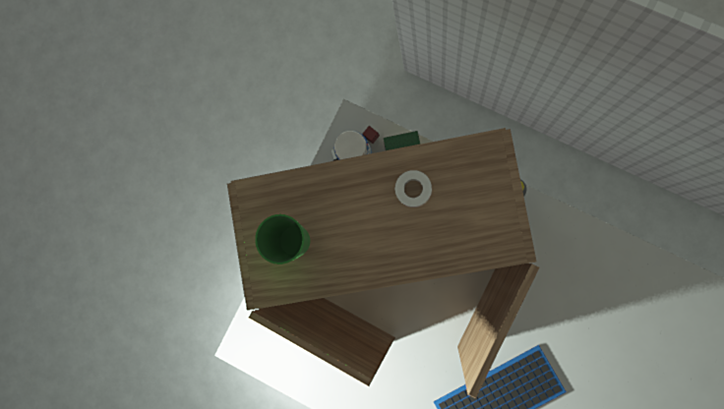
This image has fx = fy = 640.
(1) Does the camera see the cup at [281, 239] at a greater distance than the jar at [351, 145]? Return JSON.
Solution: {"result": false}
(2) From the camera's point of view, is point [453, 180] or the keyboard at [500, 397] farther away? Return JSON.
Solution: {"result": "keyboard at [500, 397]"}
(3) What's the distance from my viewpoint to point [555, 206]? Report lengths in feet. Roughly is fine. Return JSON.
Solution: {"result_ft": 5}
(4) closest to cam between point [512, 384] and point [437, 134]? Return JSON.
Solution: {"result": "point [512, 384]"}
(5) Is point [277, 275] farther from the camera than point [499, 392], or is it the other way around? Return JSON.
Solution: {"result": "point [499, 392]"}
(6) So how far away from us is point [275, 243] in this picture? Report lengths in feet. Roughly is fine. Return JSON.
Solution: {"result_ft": 4}
